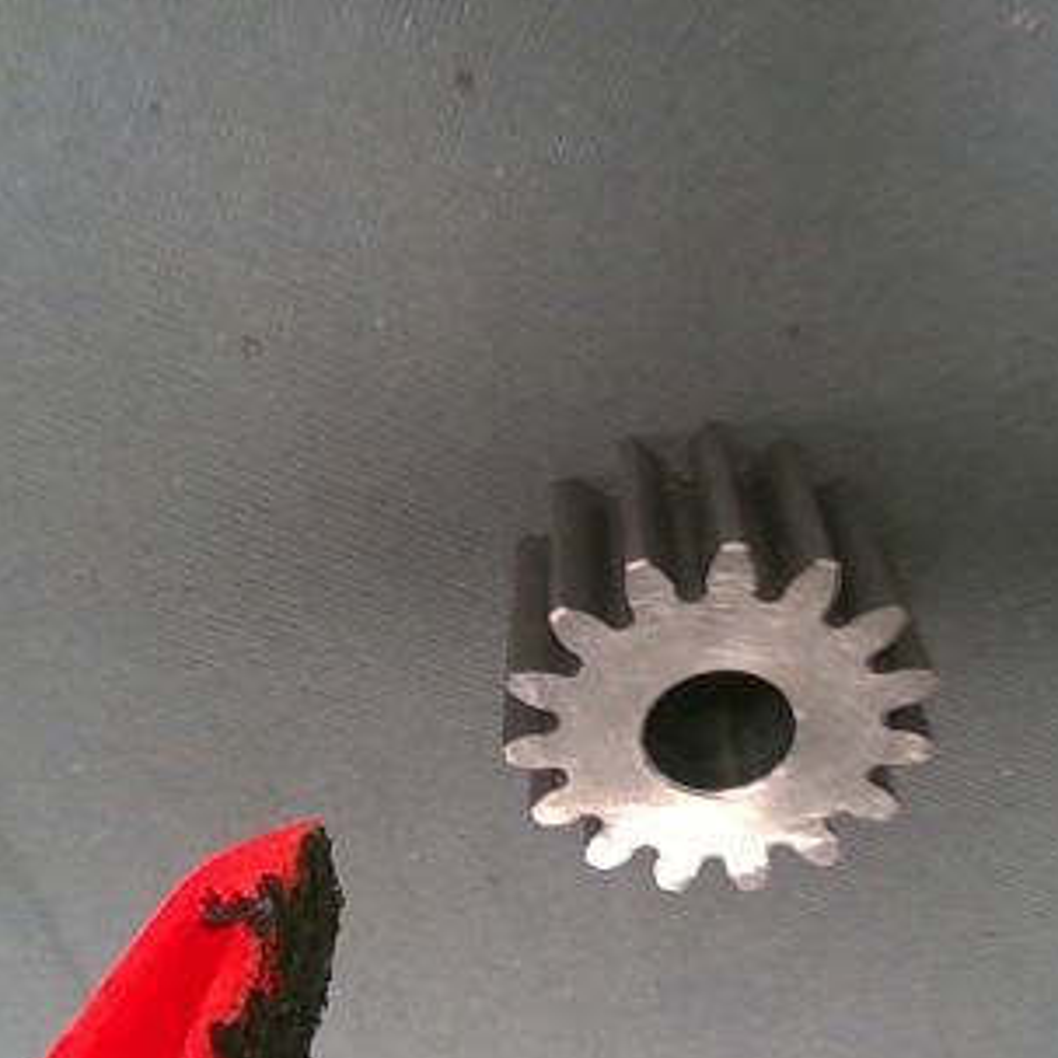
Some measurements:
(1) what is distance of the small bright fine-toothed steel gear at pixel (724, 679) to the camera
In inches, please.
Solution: Around 5.6 inches
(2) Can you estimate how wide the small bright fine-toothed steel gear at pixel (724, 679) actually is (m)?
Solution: Around 0.041 metres
